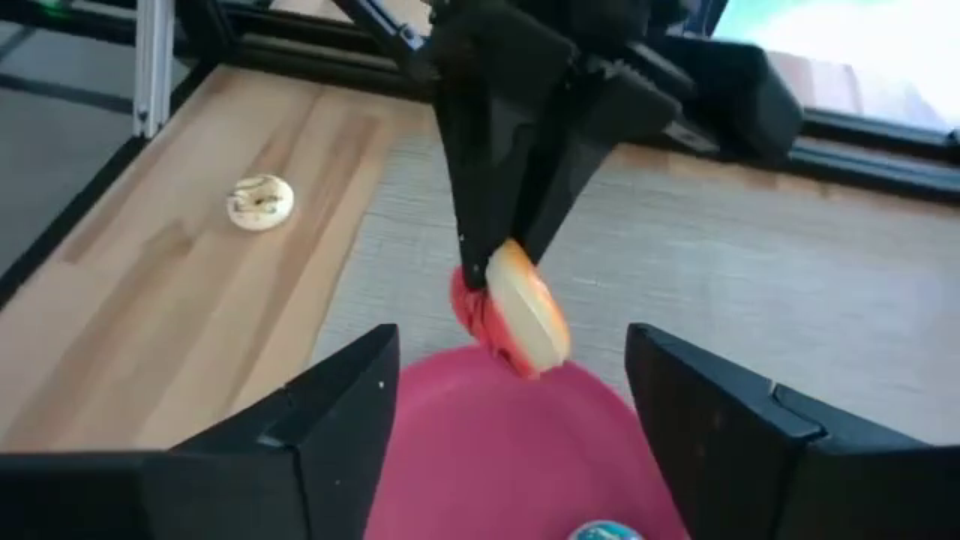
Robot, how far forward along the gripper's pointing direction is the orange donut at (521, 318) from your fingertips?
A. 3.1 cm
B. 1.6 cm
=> A. 3.1 cm
